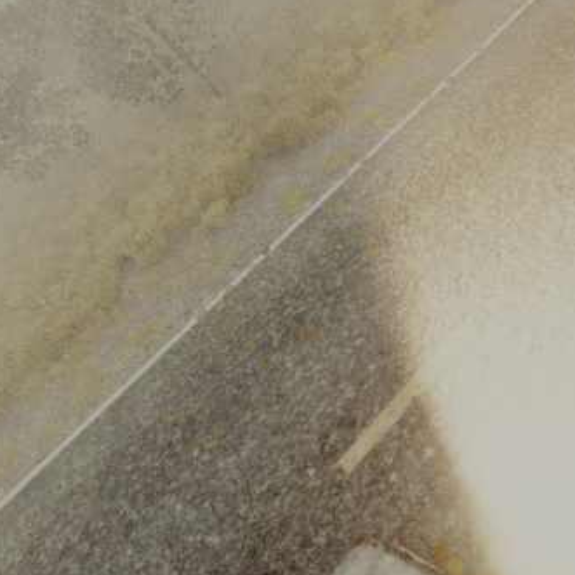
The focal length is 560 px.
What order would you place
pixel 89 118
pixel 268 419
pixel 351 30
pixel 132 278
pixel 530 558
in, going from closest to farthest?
pixel 530 558 < pixel 268 419 < pixel 132 278 < pixel 351 30 < pixel 89 118

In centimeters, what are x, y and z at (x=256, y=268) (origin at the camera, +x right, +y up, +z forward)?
(-37, 26, 749)

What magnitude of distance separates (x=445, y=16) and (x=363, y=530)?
9666 millimetres

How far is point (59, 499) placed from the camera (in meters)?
6.31

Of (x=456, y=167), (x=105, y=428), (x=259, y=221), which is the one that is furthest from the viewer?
(x=259, y=221)

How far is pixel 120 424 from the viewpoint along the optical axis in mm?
6668

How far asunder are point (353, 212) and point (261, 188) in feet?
9.70

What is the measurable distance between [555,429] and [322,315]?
2772 mm

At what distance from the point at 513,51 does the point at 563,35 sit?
71cm

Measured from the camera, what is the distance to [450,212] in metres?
5.81

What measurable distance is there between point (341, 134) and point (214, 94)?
6340mm

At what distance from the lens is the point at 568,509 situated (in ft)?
10.6

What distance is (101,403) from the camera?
7548 millimetres

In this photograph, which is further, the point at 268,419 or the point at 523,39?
the point at 523,39

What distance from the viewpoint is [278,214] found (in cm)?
857

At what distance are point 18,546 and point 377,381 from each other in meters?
4.24

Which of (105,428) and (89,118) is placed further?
(89,118)

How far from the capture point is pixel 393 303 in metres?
5.35

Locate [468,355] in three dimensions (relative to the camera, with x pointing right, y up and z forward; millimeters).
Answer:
(1492, -552, 4404)

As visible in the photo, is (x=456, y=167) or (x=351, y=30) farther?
(x=351, y=30)

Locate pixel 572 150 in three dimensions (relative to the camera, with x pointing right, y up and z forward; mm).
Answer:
(2929, 1409, 5378)

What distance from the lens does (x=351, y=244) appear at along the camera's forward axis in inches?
256

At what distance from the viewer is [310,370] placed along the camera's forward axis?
17.6 feet
